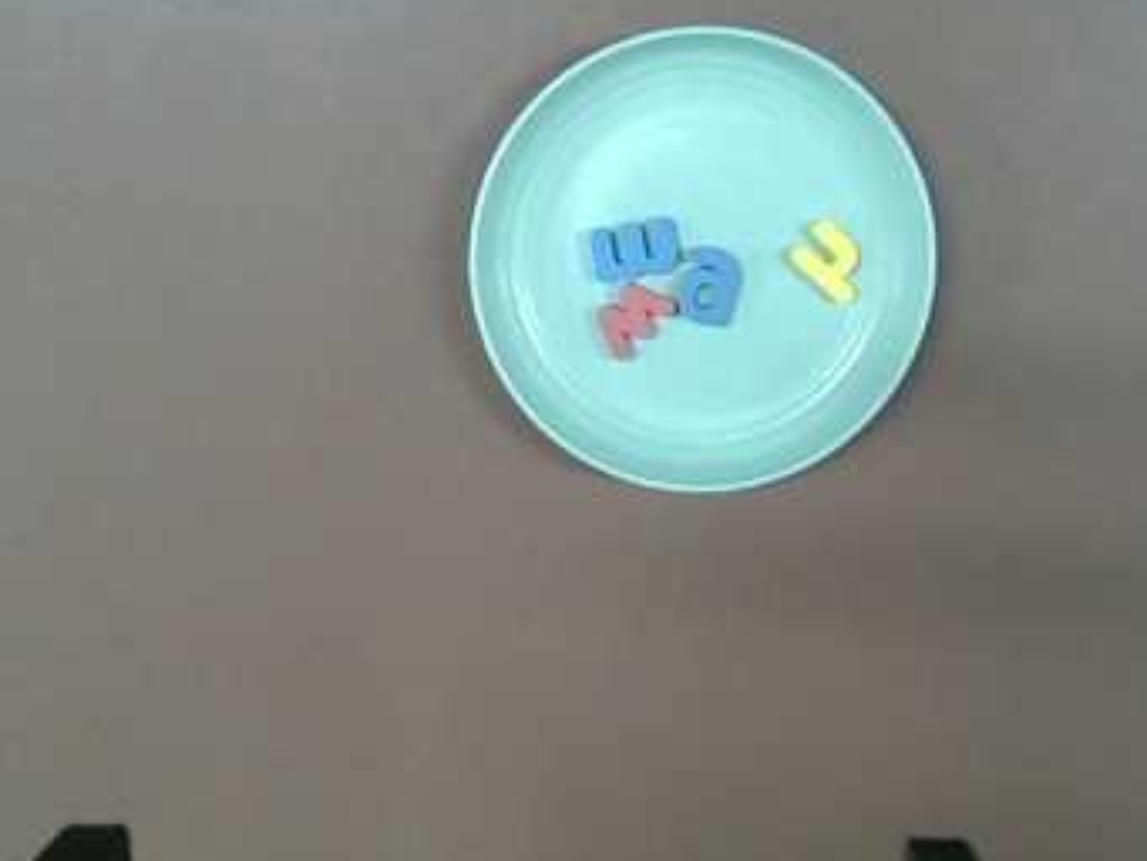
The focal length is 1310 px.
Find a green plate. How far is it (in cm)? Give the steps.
Pixel: (721, 132)
Edges: (472, 258), (936, 258)
Size in pixels = 936 - 472 = 464 px
Real size: about 19.9 cm
Distance from the camera = focal length * real size / size in pixels = 1310 * 19.9 / 464 = 56.2 cm
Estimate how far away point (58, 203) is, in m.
0.581
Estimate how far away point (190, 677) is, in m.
0.627
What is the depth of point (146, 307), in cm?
59.1
